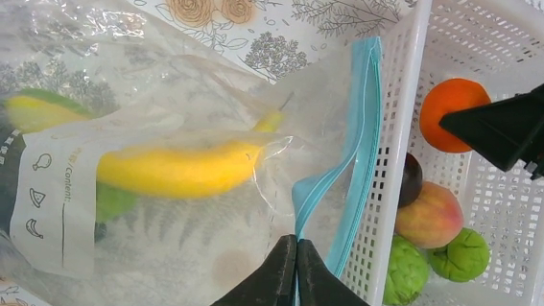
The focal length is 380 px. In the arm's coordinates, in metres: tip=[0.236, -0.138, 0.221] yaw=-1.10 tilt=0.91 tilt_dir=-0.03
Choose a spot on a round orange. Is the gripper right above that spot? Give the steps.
Round orange: pixel (457, 94)
Spot straight below the gripper: (171, 198)
Offset right in the image ≈ 0.244 m
Offset up in the image ≈ 0.096 m
Image right, in the arm's axes = (cos(yaw), sin(yaw)) = (cos(-1.10), sin(-1.10)) = (0.454, -0.891)
Image up, in the arm's axes = (-sin(yaw), cos(yaw)) = (0.891, 0.454)
Move = offset right · image right + offset up · image up = 0.244 · (0.454, -0.891) + 0.096 · (0.891, 0.454) = (0.196, -0.174) m
Target = tip + move = (0.236, -0.138) + (0.196, -0.174) = (0.432, -0.312) m
Distance to move = √(0.196² + (-0.174)²) = 0.262 m
Lined up (within 0.02 m)? 0.262 ≥ 0.02, so no
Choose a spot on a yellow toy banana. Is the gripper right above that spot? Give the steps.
Yellow toy banana: pixel (163, 173)
Spot straight below the gripper: (171, 198)
Offset right in the image ≈ -0.022 m
Offset up in the image ≈ 0.023 m
Image right, in the arm's axes = (cos(yaw), sin(yaw)) = (cos(-1.10), sin(-1.10)) = (0.454, -0.891)
Image up, in the arm's axes = (-sin(yaw), cos(yaw)) = (0.891, 0.454)
Move = offset right · image right + offset up · image up = -0.022 · (0.454, -0.891) + 0.023 · (0.891, 0.454) = (0.011, 0.030) m
Target = tip + move = (0.236, -0.138) + (0.011, 0.030) = (0.247, -0.108) m
Distance to move = √(0.011² + 0.030²) = 0.032 m
Lined up (within 0.02 m)? 0.032 ≥ 0.02, so no
